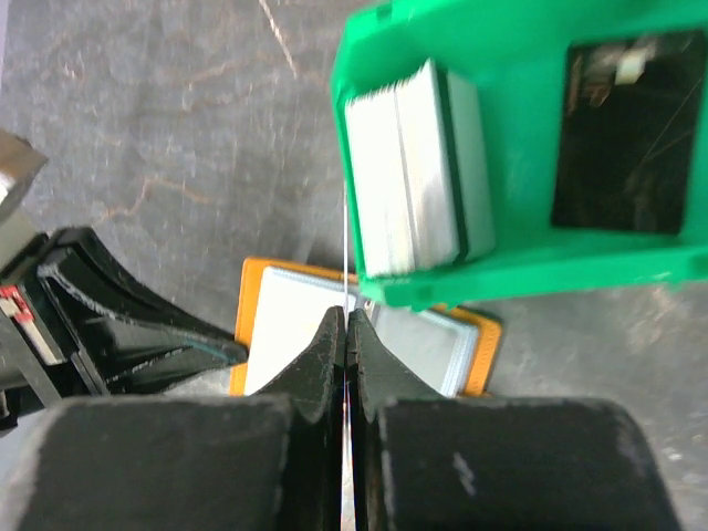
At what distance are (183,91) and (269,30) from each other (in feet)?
0.303

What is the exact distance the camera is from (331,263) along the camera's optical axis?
11.26 inches

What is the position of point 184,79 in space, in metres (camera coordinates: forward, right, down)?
(0.337, -0.132, -0.147)

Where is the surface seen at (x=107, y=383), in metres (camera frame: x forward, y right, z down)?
(0.245, -0.139, 0.066)

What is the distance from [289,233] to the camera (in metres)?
0.300

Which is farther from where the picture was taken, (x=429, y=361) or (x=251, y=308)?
(x=251, y=308)

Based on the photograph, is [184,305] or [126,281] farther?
[184,305]

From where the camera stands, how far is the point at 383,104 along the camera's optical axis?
197 millimetres

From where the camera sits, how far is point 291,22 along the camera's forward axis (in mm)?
283

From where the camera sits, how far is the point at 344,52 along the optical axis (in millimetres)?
186

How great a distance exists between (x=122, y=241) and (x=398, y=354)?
28.8cm

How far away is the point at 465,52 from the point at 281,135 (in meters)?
0.141

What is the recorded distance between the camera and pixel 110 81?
384mm

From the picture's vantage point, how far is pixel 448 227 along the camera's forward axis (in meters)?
0.187

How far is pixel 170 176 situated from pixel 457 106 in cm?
25.0

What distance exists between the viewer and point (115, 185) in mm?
394

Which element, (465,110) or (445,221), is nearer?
(445,221)

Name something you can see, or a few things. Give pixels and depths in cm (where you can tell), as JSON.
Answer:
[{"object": "green bin", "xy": [465, 44], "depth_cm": 19.1}, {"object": "credit card", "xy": [346, 249]}]
